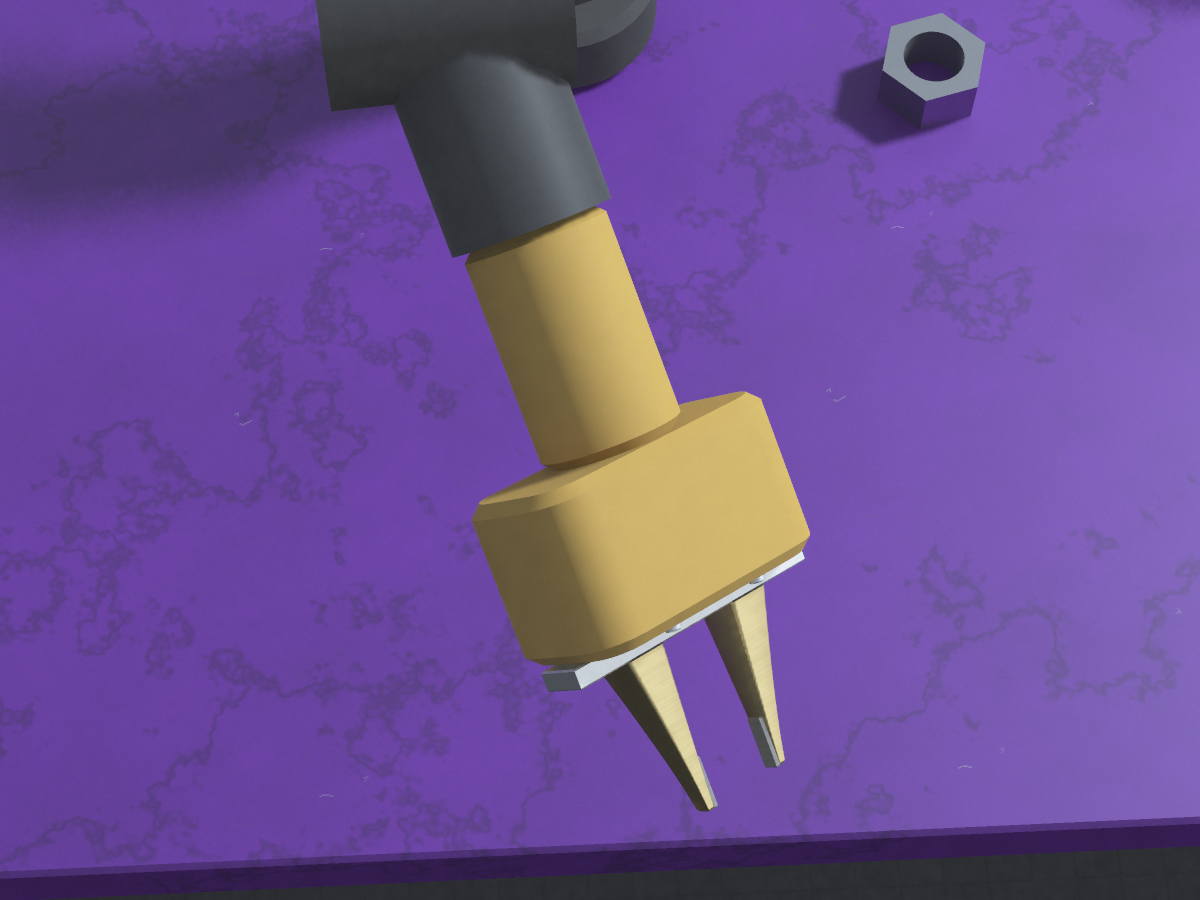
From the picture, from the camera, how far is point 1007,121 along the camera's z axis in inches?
39.09

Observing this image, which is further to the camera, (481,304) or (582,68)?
(582,68)

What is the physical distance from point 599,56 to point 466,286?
0.110 metres

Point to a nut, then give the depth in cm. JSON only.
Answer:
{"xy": [941, 50], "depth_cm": 99.7}

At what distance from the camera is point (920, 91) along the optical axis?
974mm

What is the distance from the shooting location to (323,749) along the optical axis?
0.867 meters

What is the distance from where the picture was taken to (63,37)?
3.305ft

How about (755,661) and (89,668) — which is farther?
(89,668)

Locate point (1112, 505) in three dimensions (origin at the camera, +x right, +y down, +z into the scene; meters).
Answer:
(0.191, 0.021, 0.914)

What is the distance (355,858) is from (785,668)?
0.168m

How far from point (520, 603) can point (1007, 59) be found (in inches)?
17.35

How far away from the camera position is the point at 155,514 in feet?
2.980

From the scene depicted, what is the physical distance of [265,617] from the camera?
0.890 m

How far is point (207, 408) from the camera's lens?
3.047 ft

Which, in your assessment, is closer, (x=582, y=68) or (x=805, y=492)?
(x=805, y=492)

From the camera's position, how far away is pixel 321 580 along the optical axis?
897 mm

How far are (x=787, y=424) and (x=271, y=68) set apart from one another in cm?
26.3

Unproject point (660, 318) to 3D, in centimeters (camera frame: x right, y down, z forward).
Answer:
(2.3, -5.1, 94.9)
